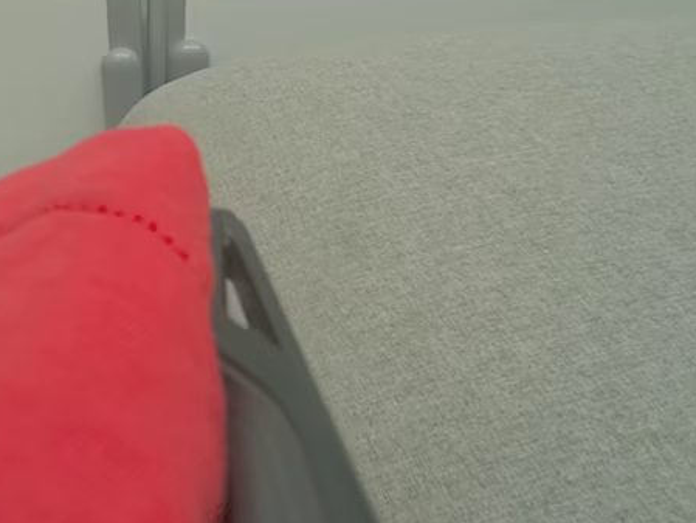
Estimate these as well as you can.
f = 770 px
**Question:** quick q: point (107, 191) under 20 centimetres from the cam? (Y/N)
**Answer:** Y.

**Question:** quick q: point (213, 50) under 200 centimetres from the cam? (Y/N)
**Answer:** Y.

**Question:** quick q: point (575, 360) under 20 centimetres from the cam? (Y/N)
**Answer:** N.

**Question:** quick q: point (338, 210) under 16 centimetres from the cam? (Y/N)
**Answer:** N.

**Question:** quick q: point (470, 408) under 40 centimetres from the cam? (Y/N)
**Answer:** Y.

